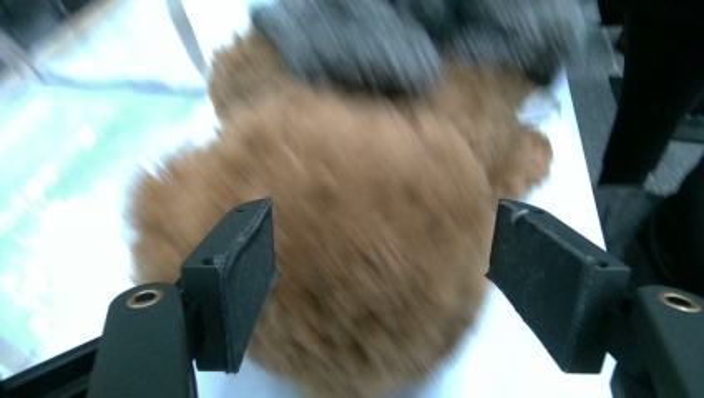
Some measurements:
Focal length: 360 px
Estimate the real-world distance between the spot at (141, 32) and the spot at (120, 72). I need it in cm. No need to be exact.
Looks like 8 cm.
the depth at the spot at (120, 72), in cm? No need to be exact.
The camera is 35 cm from the spot at (120, 72).
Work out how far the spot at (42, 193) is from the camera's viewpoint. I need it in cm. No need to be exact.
Close to 27 cm.
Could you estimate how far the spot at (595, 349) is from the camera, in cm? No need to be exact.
I'd estimate 6 cm.
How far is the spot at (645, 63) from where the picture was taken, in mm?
369 mm or so.
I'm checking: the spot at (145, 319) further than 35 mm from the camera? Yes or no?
Yes.
